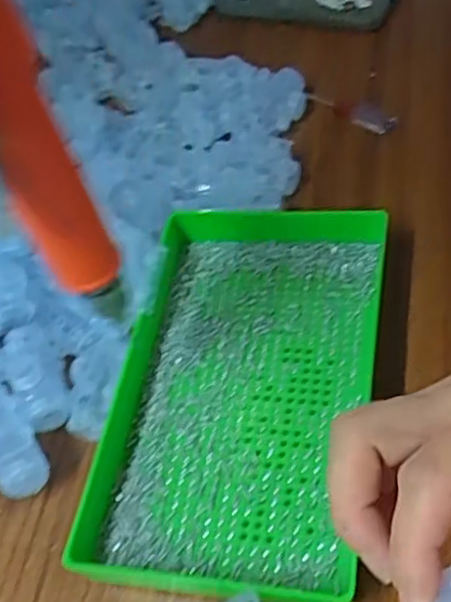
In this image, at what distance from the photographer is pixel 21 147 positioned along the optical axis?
10.48 inches

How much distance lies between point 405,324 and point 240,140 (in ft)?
0.660

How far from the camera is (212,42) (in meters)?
0.629

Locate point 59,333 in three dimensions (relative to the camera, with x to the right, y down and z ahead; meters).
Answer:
(-0.108, 0.023, 0.439)

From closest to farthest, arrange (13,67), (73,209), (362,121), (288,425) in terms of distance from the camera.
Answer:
(13,67) < (73,209) < (288,425) < (362,121)

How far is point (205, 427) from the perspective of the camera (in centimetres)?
38.2

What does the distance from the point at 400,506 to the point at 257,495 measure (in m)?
0.175

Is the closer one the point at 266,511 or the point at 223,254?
the point at 266,511

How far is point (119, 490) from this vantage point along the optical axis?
36.7 cm

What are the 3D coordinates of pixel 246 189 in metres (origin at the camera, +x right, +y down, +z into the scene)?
(0.016, -0.077, 0.478)

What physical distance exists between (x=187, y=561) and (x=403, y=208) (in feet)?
0.939

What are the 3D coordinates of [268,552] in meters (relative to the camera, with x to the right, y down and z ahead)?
(0.023, 0.134, 0.333)

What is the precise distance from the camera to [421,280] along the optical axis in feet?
1.384

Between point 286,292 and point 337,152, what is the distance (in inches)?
5.76

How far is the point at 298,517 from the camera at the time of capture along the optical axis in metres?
0.340

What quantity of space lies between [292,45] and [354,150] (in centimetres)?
16.1

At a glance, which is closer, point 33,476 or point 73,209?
point 73,209

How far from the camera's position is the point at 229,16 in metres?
0.642

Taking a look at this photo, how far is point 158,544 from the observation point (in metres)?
0.345

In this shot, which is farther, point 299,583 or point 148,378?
point 148,378

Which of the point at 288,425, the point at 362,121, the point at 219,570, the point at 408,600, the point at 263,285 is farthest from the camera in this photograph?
the point at 362,121

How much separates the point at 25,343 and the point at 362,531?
29.2 cm

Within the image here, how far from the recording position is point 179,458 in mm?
376
